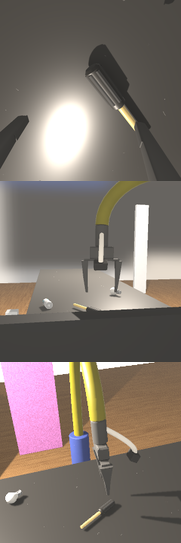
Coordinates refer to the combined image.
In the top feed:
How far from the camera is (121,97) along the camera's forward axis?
0.16 meters

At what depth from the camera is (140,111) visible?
0.19m

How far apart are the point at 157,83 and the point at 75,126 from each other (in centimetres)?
13.3

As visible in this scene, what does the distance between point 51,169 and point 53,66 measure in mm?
217

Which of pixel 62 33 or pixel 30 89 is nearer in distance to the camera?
pixel 62 33

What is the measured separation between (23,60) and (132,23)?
13.1cm

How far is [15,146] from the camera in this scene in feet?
0.80

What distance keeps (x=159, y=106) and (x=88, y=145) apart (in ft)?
0.43

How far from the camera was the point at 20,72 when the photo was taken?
17.3 centimetres

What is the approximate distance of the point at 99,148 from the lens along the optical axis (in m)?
0.23

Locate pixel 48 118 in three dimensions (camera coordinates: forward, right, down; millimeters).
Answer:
(208, -63, 43)

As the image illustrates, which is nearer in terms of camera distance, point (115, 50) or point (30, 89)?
point (115, 50)

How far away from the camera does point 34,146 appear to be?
0.24 meters

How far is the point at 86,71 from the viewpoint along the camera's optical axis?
0.494 ft

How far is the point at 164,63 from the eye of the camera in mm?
156

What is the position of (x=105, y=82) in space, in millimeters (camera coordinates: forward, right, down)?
(150, 17, -9)
